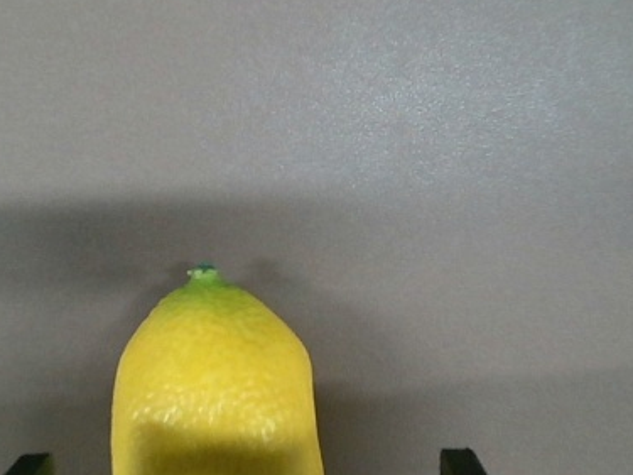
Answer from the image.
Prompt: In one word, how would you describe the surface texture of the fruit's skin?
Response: Bumpy

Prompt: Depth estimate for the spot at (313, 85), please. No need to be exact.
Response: 0.21m.

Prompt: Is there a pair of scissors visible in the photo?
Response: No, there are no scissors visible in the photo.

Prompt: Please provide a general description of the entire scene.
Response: A yellow lemon with a greenish tip is positioned in the lower left part of the view against a plain grey surface. Soft shadows fall across the surface, and a faint sheen of light appears towards the upper right. Two dark gripper tips are partly visible along the bottom edge.

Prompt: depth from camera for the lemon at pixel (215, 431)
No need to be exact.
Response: 0.17m.

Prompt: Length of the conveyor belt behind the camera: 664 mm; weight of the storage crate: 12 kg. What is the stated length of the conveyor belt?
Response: The stated length of the conveyor belt is 664 mm.

